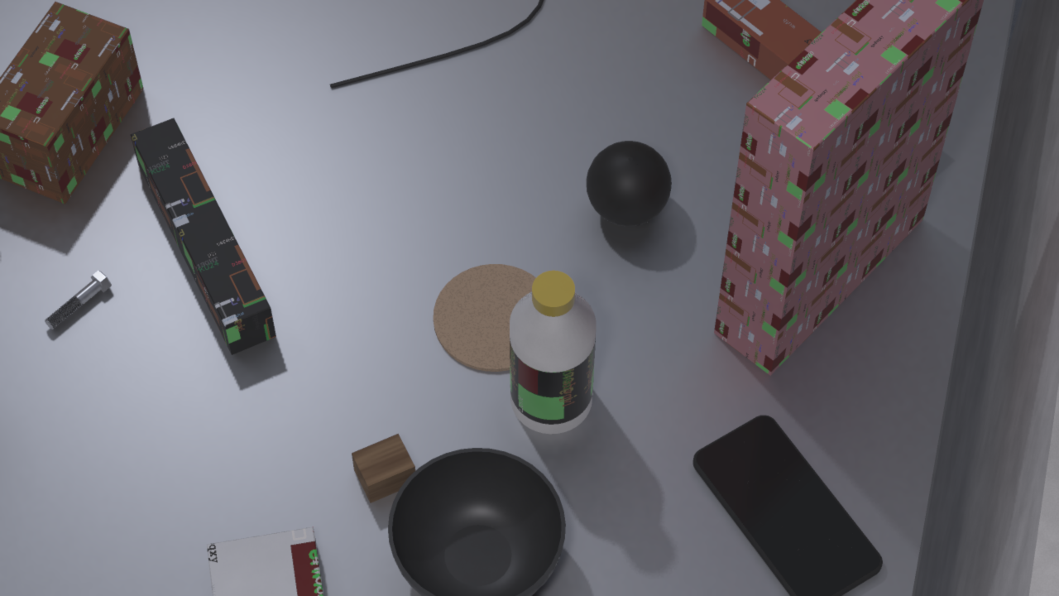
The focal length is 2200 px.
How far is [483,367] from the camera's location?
166.8cm

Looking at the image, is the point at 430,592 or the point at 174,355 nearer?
the point at 430,592

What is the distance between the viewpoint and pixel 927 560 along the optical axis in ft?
7.10

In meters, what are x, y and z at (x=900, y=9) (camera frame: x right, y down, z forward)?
(0.249, -0.193, 1.477)

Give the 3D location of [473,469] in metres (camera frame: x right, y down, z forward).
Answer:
(-0.040, 0.124, 1.591)

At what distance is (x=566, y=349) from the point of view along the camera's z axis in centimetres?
154.7

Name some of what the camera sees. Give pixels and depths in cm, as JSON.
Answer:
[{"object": "block", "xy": [383, 467], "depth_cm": 159.7}, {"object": "phone", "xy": [787, 511], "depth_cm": 160.0}]

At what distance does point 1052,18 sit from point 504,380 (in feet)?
2.30

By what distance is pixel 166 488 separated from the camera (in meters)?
1.62

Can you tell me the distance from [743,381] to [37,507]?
0.53m

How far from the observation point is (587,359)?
61.89 inches

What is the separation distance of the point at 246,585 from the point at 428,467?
0.15m

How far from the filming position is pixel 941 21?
4.830ft

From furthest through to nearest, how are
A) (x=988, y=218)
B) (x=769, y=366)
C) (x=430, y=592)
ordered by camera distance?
(x=988, y=218) > (x=769, y=366) > (x=430, y=592)

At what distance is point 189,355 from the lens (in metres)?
1.68

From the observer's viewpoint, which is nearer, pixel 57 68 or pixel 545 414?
pixel 545 414

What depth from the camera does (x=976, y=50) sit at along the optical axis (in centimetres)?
183.2

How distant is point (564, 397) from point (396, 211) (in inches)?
9.58
